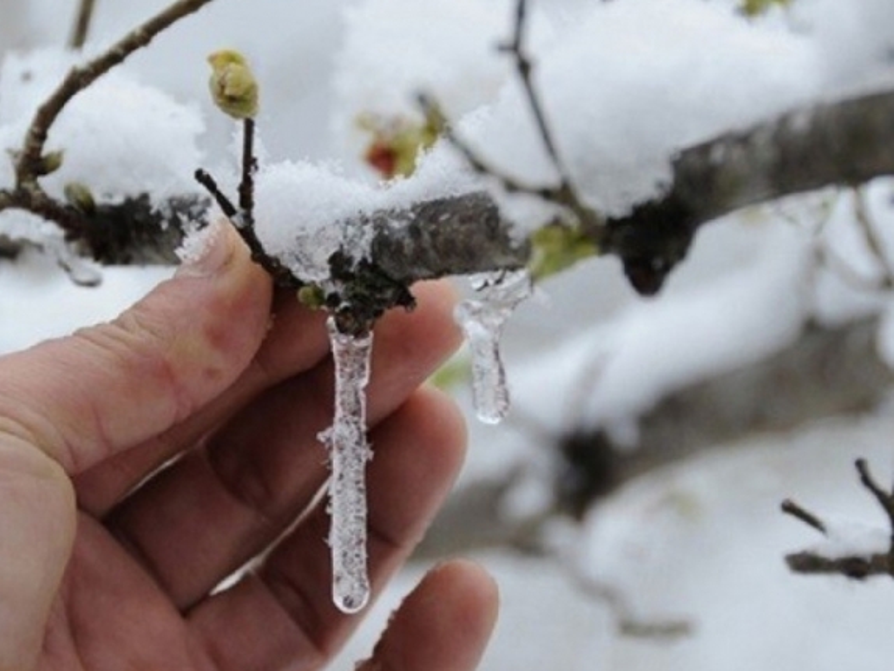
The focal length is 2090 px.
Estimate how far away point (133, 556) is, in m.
0.598
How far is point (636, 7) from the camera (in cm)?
46.5
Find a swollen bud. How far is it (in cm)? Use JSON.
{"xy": [234, 84], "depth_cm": 44.7}
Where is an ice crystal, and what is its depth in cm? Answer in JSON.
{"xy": [349, 470], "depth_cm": 51.4}
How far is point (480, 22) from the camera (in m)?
0.631
